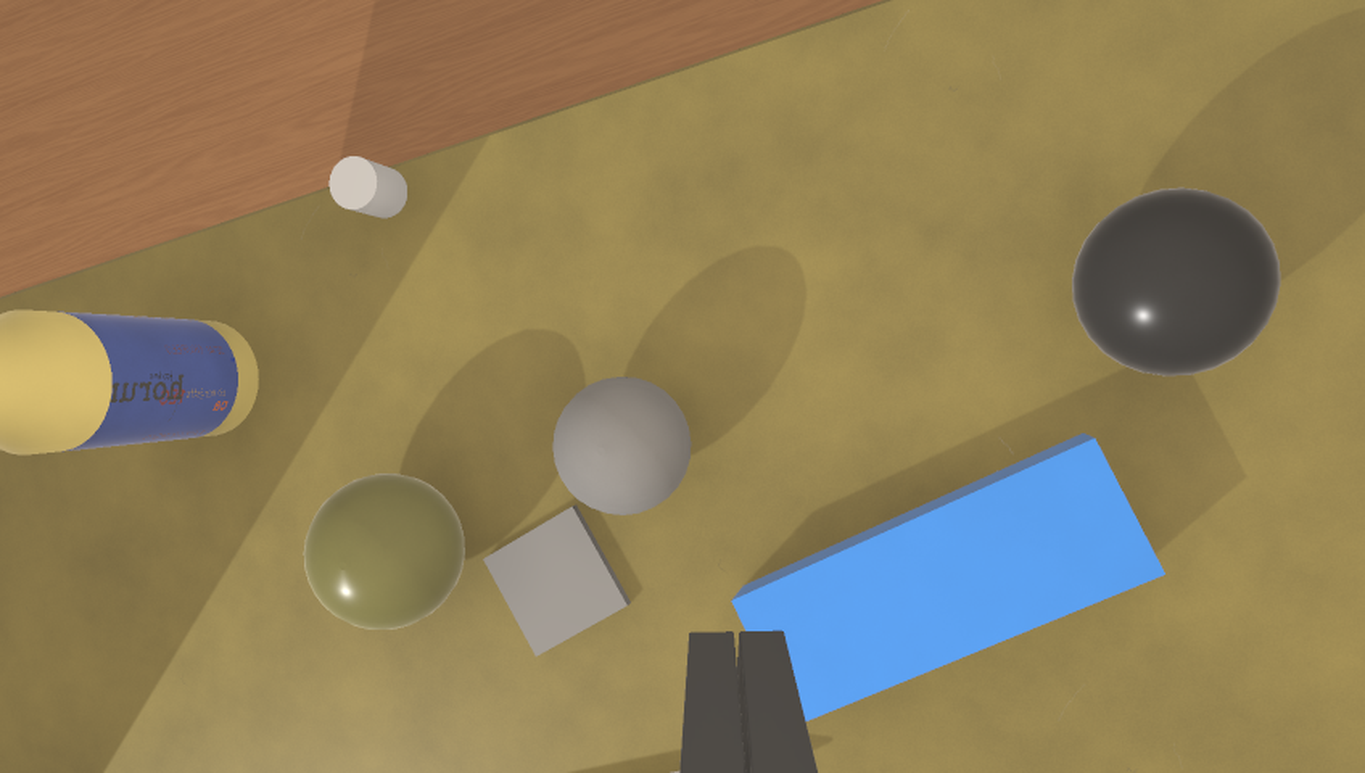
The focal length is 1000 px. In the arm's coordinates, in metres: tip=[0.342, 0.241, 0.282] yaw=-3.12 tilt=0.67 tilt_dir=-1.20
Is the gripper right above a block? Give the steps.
Block: pixel (953, 575)
Going straight down, the gripper lands at: (862, 460)
Offset right in the picture ≈ 0.036 m
Offset up in the picture ≈ -0.042 m
Picture right, in the arm's axes = (cos(yaw), sin(yaw)) = (cos(-3.12), sin(-3.12)) = (-1.000, -0.022)
Picture up, in the arm's axes = (-sin(yaw), cos(yaw)) = (0.022, -1.000)
Move = offset right * picture right + offset up * picture up = 0.036 * (-1.000, -0.022) + (-0.042) * (0.022, -1.000) = (-0.037, 0.041) m
New position = tip + move = (0.342, 0.241) + (-0.037, 0.041) = (0.305, 0.282) m
Length of the move = sqrt((-0.037)^2 + 0.041^2) = 0.055 m
Lined up (within 0.02 m)? 0.055 >= 0.02, so no
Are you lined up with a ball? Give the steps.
Ball: pixel (622, 445)
Going straight down, the gripper lands at: (862, 460)
Offset right in the picture ≈ -0.088 m
Offset up in the picture ≈ 0.010 m
Picture right, in the arm's axes = (cos(yaw), sin(yaw)) = (cos(-3.12), sin(-3.12)) = (-1.000, -0.022)
Picture up, in the arm's axes = (-sin(yaw), cos(yaw)) = (0.022, -1.000)
Move = offset right * picture right + offset up * picture up = -0.088 * (-1.000, -0.022) + 0.010 * (0.022, -1.000) = (0.088, -0.008) m
New position = tip + move = (0.342, 0.241) + (0.088, -0.008) = (0.430, 0.233) m
Length of the move = sqrt(0.088^2 + (-0.008)^2) = 0.088 m
Lined up (within 0.02 m)? 0.088 >= 0.02, so no
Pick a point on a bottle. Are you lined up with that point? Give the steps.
Bottle: pixel (118, 380)
Going straight down, the gripper lands at: (862, 460)
Offset right in the picture ≈ -0.287 m
Offset up in the picture ≈ 0.035 m
Picture right, in the arm's axes = (cos(yaw), sin(yaw)) = (cos(-3.12), sin(-3.12)) = (-1.000, -0.022)
Picture up, in the arm's axes = (-sin(yaw), cos(yaw)) = (0.022, -1.000)
Move = offset right * picture right + offset up * picture up = -0.287 * (-1.000, -0.022) + 0.035 * (0.022, -1.000) = (0.288, -0.029) m
New position = tip + move = (0.342, 0.241) + (0.288, -0.029) = (0.630, 0.212) m
Length of the move = sqrt(0.288^2 + (-0.029)^2) = 0.289 m
Lined up (within 0.02 m)? 0.289 >= 0.02, so no
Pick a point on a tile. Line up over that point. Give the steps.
Tile: pixel (556, 580)
Going straight down, the gripper lands at: (862, 460)
Offset right in the picture ≈ -0.134 m
Offset up in the picture ≈ -0.055 m
Picture right, in the arm's axes = (cos(yaw), sin(yaw)) = (cos(-3.12), sin(-3.12)) = (-1.000, -0.022)
Picture up, in the arm's axes = (-sin(yaw), cos(yaw)) = (0.022, -1.000)
Move = offset right * picture right + offset up * picture up = -0.134 * (-1.000, -0.022) + (-0.055) * (0.022, -1.000) = (0.133, 0.058) m
New position = tip + move = (0.342, 0.241) + (0.133, 0.058) = (0.475, 0.299) m
Length of the move = sqrt(0.133^2 + 0.058^2) = 0.145 m
Lined up to begin with (within 0.02 m)? 0.145 >= 0.02, so no
